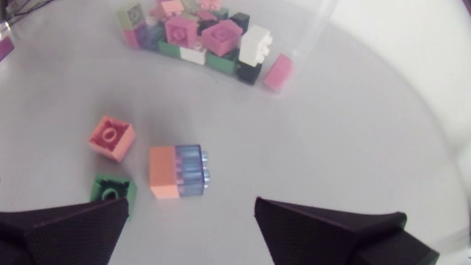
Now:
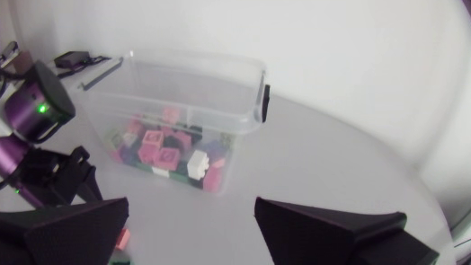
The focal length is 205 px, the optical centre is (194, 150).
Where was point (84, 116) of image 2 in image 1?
[97, 11]
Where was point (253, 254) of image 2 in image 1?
[323, 193]
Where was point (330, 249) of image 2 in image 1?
on the gripper
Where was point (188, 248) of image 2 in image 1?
[229, 169]
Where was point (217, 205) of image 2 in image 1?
[274, 111]
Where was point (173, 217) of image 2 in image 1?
[207, 118]
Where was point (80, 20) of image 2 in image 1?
out of view
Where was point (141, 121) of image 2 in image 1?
out of view
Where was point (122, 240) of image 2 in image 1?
[120, 144]
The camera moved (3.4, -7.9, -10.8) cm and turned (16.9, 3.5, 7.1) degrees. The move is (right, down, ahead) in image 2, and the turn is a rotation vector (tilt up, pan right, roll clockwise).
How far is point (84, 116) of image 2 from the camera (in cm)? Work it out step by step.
Same point in image 1: (97, 11)
Lens distortion: too large to triangulate
Depth ≈ 52.5 cm
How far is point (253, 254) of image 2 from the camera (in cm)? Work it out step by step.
Same point in image 1: (323, 193)
Lens distortion: too large to triangulate
Depth ≈ 26.2 cm
